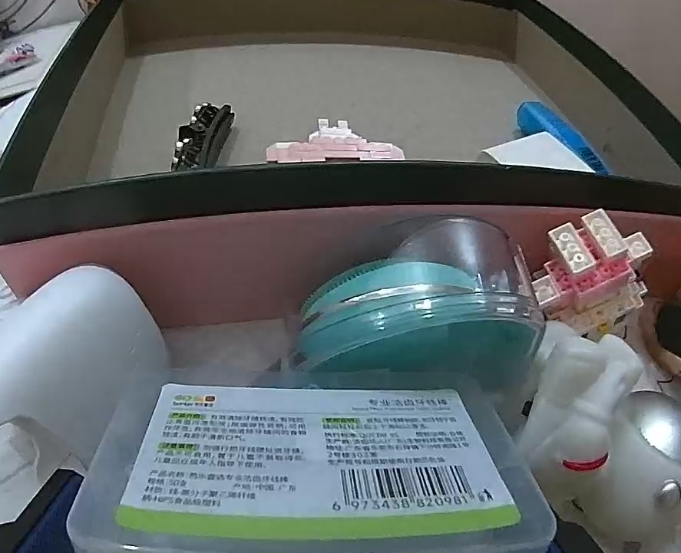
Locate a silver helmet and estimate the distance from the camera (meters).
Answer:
(626, 462), 0.096 meters

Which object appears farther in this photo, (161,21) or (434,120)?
(161,21)

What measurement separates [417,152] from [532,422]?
0.471ft

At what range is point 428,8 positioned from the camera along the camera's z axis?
29.2 centimetres

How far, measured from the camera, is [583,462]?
9.3cm

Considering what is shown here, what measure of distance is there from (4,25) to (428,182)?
4.541 feet

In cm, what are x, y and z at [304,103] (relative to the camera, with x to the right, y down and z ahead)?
(-1.6, -8.9, 23.1)

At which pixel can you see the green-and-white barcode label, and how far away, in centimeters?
(319, 500), 7.4 centimeters

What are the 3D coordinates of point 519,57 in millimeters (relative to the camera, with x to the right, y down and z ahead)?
(134, -163, 304)

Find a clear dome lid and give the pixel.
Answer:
(426,308)

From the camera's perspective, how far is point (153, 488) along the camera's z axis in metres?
0.071

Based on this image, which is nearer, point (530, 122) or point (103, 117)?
point (103, 117)

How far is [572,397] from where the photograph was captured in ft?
0.319

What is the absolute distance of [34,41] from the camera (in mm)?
905

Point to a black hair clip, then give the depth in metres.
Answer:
[203, 136], 0.185 metres

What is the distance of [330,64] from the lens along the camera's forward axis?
0.265 meters

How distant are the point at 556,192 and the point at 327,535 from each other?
112 mm

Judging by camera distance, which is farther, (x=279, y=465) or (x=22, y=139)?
(x=22, y=139)

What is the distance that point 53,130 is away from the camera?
141 millimetres

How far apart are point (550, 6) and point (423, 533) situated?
1.636 m

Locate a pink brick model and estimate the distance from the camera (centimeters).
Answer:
(334, 147), 16.1 centimeters

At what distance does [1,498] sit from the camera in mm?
97
